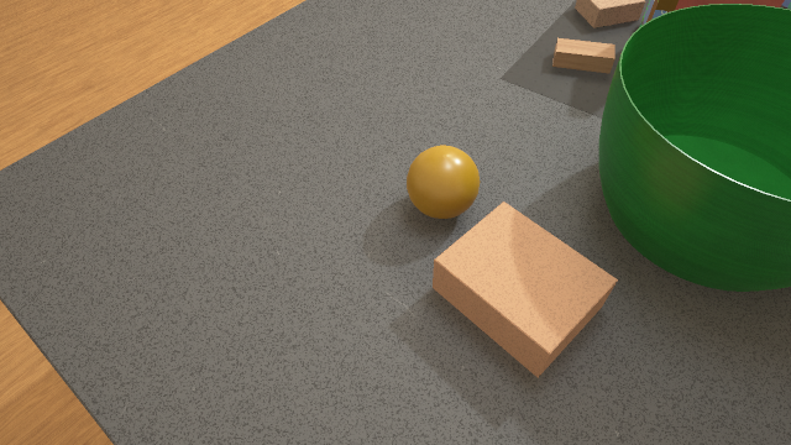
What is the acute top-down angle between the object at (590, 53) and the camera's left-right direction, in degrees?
14 deg
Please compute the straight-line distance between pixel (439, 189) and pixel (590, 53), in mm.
310 mm
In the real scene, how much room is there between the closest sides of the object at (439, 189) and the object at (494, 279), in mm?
24 mm
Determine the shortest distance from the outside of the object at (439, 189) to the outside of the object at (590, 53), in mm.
232 mm
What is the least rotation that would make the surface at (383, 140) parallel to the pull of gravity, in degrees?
90 deg
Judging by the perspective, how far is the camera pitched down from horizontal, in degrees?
52 deg
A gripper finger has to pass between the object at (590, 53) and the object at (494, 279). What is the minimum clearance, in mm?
271 mm
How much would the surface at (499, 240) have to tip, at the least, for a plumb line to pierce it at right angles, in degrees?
0 deg
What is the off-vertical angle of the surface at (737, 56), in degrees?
5 deg
